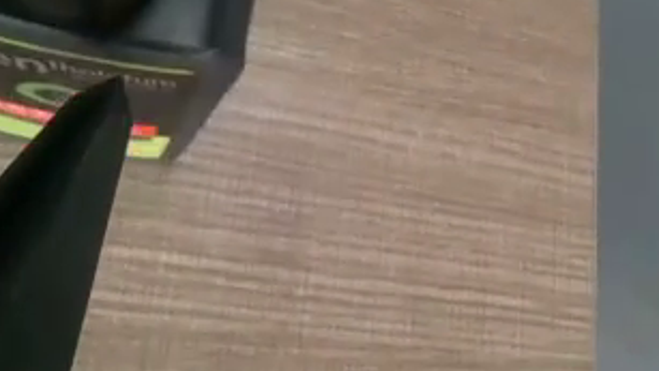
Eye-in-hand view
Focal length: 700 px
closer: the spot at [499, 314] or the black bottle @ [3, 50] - The black bottle @ [3, 50].
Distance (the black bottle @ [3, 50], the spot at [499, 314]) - 7.1 inches.
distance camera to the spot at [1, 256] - 3.2 inches.
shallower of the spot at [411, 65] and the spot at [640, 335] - The spot at [411, 65].
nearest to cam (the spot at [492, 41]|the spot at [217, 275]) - The spot at [217, 275].
